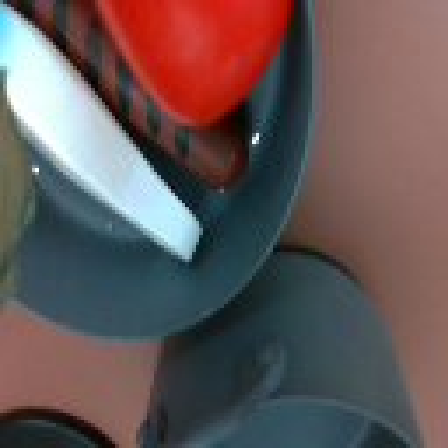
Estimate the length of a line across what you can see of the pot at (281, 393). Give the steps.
Real size ≈ 8.5 cm
Opposite edges: (162, 348), (390, 348)
Size in pixels = 390 − 162 = 228 px
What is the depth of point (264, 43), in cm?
10.9
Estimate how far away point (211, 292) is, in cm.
14.7
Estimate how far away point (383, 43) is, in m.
0.150
